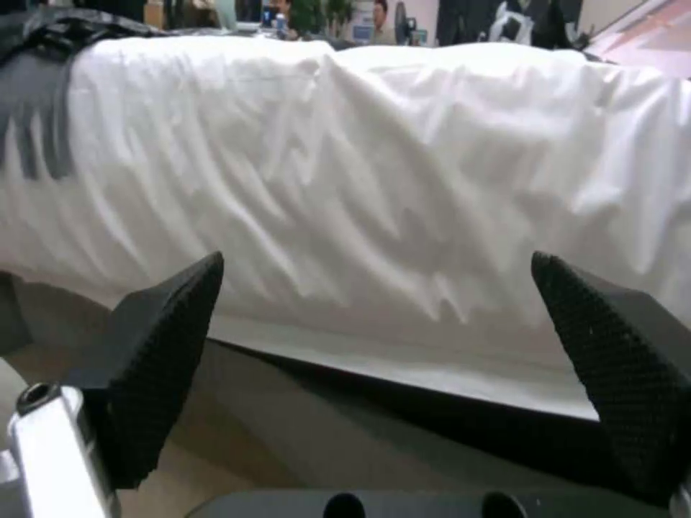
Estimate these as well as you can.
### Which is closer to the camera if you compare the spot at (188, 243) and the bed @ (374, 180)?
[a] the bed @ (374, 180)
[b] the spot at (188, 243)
a

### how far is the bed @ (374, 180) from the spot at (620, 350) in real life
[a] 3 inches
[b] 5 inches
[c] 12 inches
c

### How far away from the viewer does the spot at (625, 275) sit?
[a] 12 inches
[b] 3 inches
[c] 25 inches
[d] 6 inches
a

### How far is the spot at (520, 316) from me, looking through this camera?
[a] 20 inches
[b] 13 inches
b

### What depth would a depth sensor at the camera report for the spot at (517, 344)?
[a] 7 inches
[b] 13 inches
b

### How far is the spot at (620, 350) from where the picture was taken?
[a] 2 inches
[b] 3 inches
b

